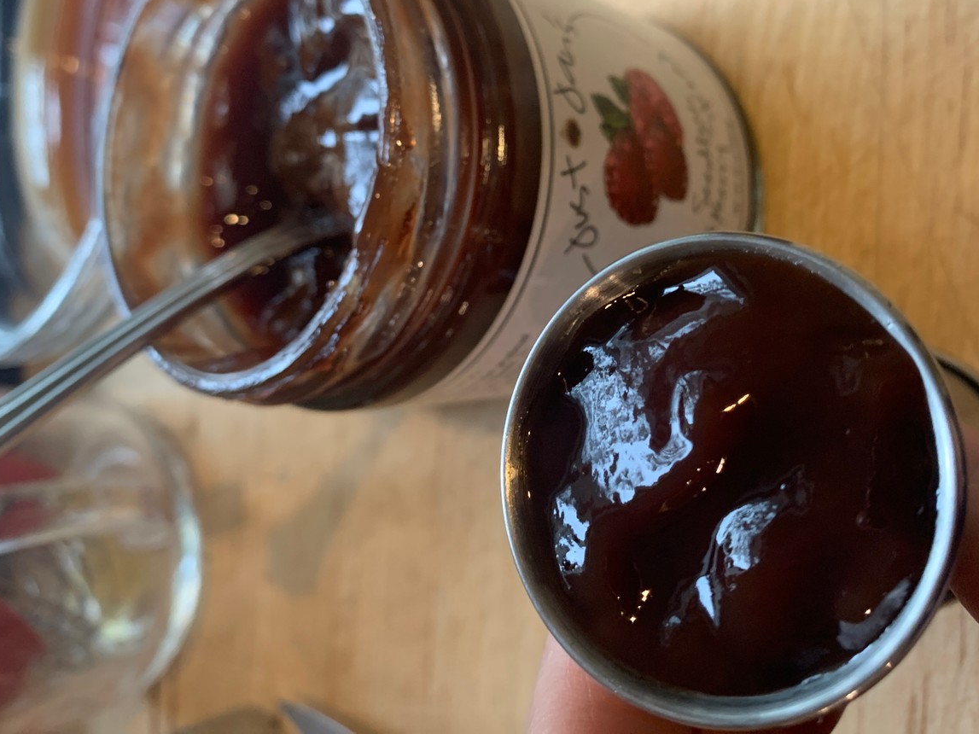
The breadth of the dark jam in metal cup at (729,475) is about 5 centimetres.
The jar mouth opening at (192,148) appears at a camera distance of 20 centimetres.
